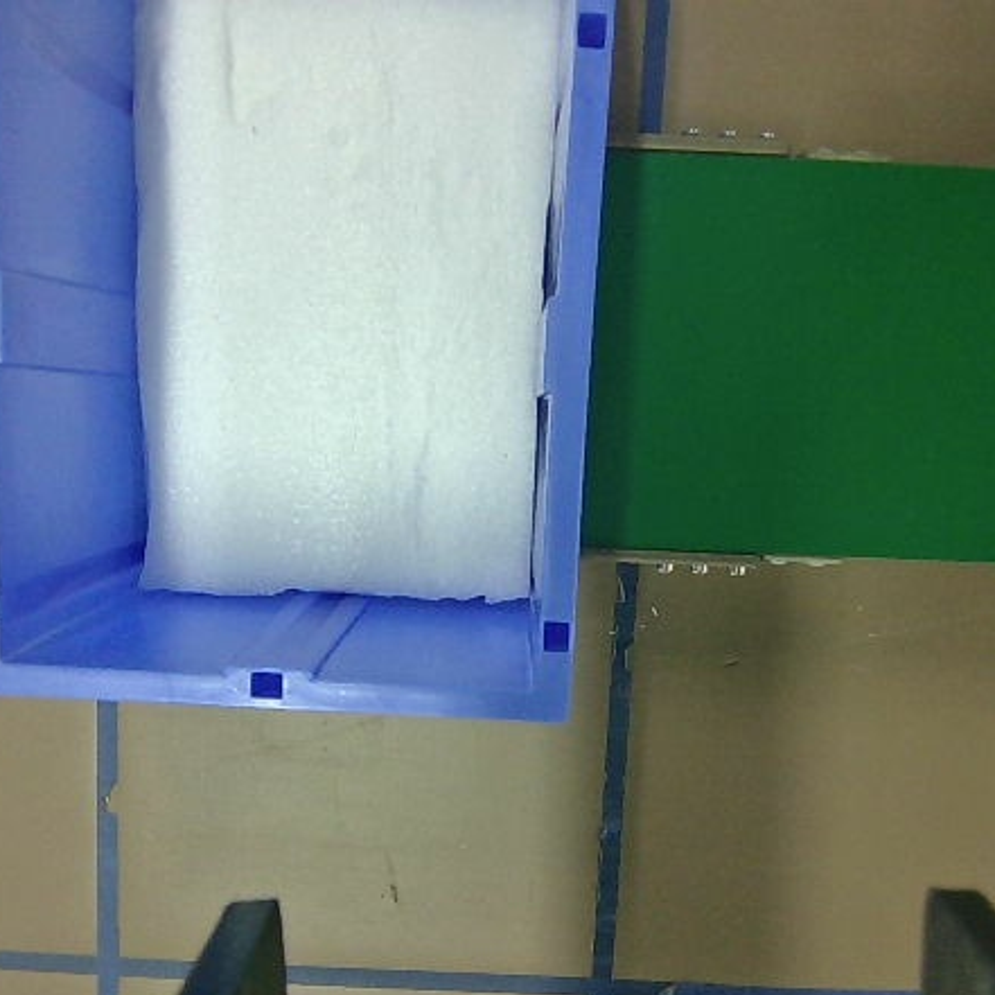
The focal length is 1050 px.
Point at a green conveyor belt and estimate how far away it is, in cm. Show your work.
Pixel: (926, 362)
Opposite edges: (906, 555), (924, 167)
Span in pixels = sqrt((924 - 906)^2 + (555 - 167)^2) = 388 px
Actual span ≈ 14.6 cm
Depth = focal length * actual span / span in pixels = 1050 * 14.6 / 388 = 39.5 cm
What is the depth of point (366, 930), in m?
0.51
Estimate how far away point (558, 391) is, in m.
0.34
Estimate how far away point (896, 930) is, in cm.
50.6
